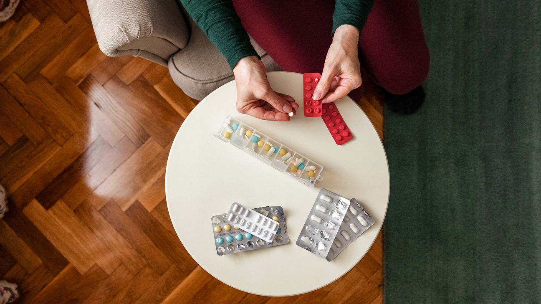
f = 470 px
Along the viewing direction, how far away is the round table top? Answer in a sentence.
Seen from the camera, the round table top lies at a depth of 80.2 cm.

What's the z-distance of the silver blister pack at (246,236) from the camera? Answer in a sentence.
The range from the camera to the silver blister pack at (246,236) is 78.3 cm.

For this image, determine the depth of pixel (361,209). Answer in a sentence.
Pixel (361,209) appears at a camera distance of 78.8 cm.

For this image, determine the depth of pixel (508,156). Answer in a sentence.
The distance from the camera to pixel (508,156) is 105.4 cm.

Which one is more distant from the lens: pixel (25,249) or pixel (273,229)? Answer in a sentence.
Of pixel (25,249) and pixel (273,229), the more distant from the viewpoint is pixel (25,249).

What distance separates the round table top at (264,185) from the silver blister pack at (246,236)? Answer in a sentence.
The 3D distance between the round table top at (264,185) and the silver blister pack at (246,236) comes to 9.0 cm.

